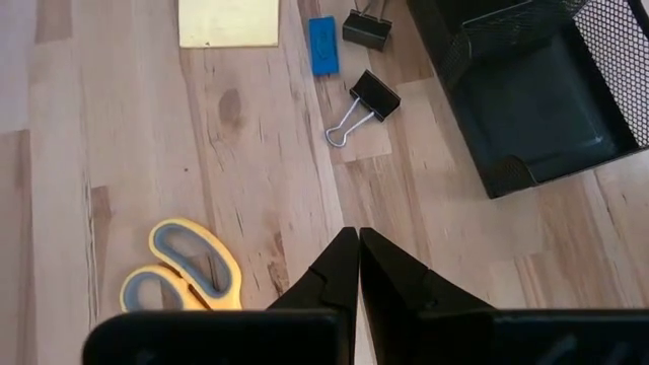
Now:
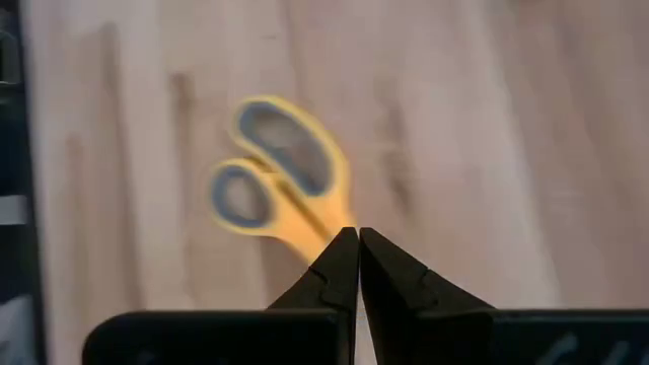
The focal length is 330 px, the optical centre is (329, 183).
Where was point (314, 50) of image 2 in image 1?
[219, 186]
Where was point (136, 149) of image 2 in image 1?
[46, 253]
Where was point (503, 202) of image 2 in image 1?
hidden
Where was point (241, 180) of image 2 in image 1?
[154, 284]
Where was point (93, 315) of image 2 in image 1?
out of view
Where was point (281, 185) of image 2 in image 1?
[189, 287]
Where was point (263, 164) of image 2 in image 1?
[174, 271]
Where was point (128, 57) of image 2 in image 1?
[44, 168]
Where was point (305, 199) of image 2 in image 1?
[208, 299]
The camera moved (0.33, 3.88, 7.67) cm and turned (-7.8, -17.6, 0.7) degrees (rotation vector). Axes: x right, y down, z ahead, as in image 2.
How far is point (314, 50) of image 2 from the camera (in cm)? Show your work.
Match in image 1: (219, 186)
Lens distortion: small
Corrected for the turn = (219, 186) rotated by (7.8, 17.6, -0.7) degrees = (324, 142)
Shift in y = 142 - 50 = 92 px
Pixels from centre = 142 - 183 = -41 px
Depth = (focal length × move down - pixels from centre × move ahead) / shift = (330 × 3.88 - (-41) × 7.67) / 92 = (1280.4 - (-314.47)) / 92 = 1594.87 / 92 = 17.3 cm
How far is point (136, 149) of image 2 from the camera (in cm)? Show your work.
Match in image 1: (46, 253)
Lens distortion: small
Corrected for the turn = (46, 253) rotated by (7.8, 17.6, -0.7) degrees = (192, 201)
Shift in x = 192 - 136 = 56 px
Pixels from centre = 192 - 329 = -137 px
Depth = (focal length × move right - pixels from centre × move ahead) / shift = (330 × 0.33 - (-137) × 7.67) / 56 = (108.9 - (-1050.79)) / 56 = 1159.69 / 56 = 20.7 cm
